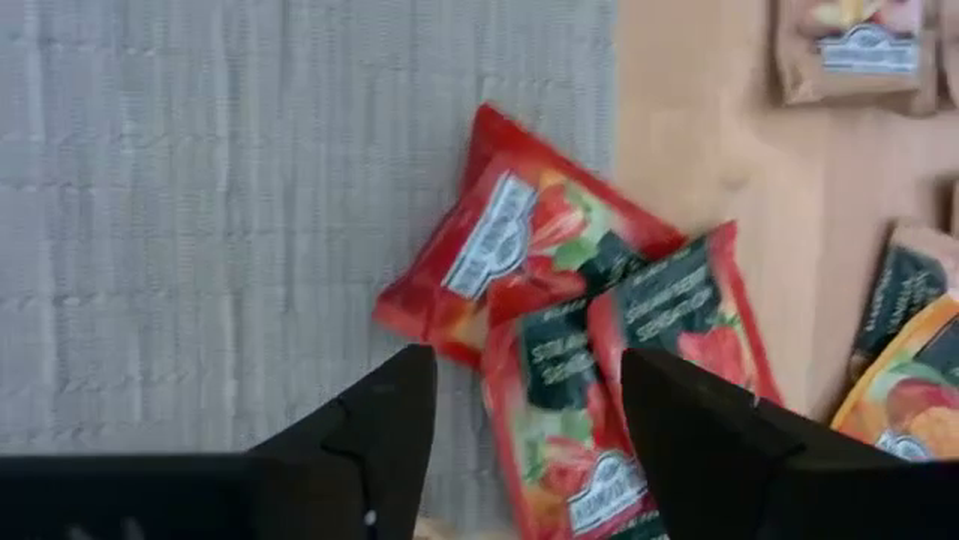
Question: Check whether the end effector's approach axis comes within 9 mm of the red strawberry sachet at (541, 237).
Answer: Nope.

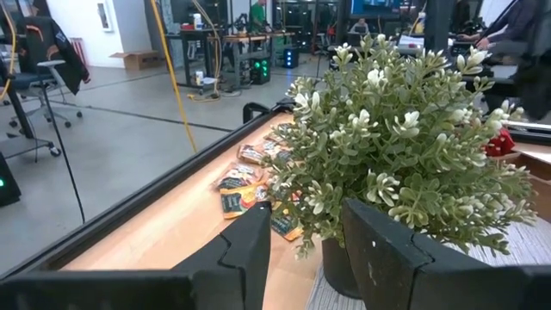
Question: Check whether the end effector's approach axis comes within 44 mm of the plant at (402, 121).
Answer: Nope.

